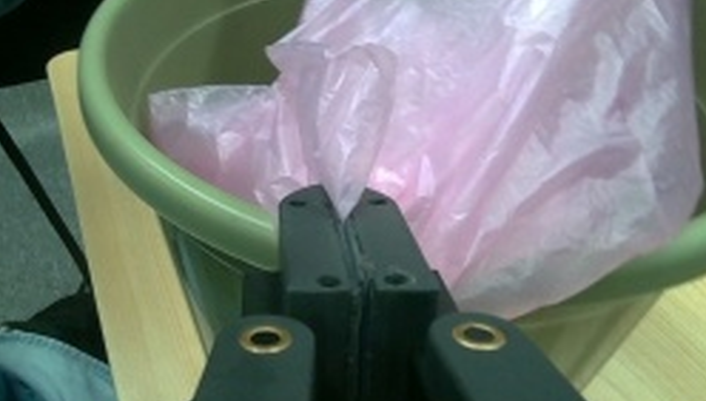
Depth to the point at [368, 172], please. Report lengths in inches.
I'd say 4.7 inches.
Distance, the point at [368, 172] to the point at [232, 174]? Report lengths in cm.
roughly 5.7 centimetres
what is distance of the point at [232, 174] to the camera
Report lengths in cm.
Close to 16.3 centimetres.
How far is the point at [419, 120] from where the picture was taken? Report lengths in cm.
The point at [419, 120] sits about 12.8 centimetres away.
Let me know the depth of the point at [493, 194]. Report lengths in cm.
Close to 11.5 centimetres.
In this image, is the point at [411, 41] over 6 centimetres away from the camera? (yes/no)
yes
